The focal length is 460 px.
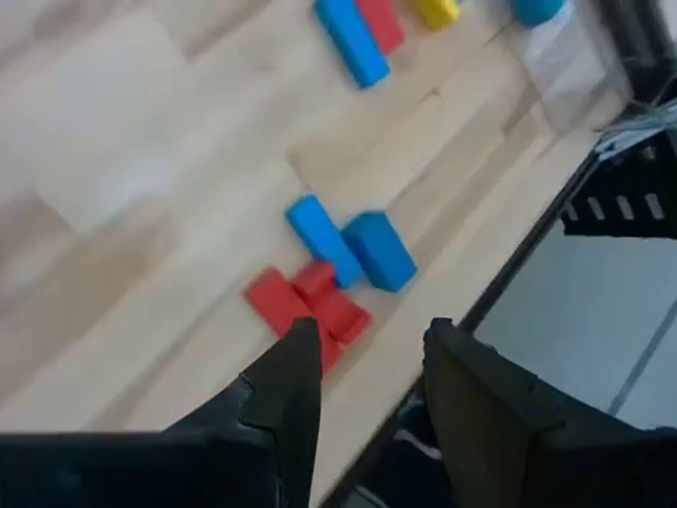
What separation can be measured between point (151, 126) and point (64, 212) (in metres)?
0.077

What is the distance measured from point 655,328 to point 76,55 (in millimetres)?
2718

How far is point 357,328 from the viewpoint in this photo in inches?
13.83

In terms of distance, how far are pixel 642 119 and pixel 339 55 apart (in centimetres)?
37.0

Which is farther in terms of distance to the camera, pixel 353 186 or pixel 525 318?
pixel 525 318

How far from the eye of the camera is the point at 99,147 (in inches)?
11.10

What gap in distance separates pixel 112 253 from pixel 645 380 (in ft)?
8.804

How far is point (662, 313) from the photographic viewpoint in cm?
232.3

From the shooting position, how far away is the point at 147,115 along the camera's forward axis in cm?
29.5

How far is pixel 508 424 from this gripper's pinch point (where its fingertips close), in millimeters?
48

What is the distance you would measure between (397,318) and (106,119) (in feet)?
0.889

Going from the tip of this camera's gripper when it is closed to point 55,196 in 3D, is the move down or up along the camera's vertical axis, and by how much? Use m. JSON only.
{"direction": "up", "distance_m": 0.055}

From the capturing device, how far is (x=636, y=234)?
705 mm

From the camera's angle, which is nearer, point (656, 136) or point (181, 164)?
point (181, 164)

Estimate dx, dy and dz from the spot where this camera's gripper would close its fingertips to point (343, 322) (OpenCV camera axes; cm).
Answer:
(-0.5, 3.4, 25.1)

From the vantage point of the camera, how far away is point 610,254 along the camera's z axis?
2044mm

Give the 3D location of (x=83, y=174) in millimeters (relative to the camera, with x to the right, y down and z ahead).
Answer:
(-157, -49, 279)

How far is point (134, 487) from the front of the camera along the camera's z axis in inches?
1.41

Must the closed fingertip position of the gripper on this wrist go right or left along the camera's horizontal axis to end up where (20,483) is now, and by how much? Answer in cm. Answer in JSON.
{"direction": "left", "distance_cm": 3.4}

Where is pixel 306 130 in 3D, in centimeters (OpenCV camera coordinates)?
(-2.5, -9.5, 35.2)

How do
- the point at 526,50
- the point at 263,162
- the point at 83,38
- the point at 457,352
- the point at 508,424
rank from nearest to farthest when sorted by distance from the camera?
the point at 508,424, the point at 457,352, the point at 83,38, the point at 263,162, the point at 526,50

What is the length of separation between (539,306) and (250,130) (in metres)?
1.746

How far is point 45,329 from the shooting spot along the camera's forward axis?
0.895ft

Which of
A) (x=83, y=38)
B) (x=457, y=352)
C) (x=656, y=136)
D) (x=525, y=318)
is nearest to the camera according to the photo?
(x=457, y=352)

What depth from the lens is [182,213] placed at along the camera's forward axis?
309 mm

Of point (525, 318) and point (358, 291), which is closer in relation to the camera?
point (358, 291)

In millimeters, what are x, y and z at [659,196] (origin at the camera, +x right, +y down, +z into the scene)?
(450, -80, 642)
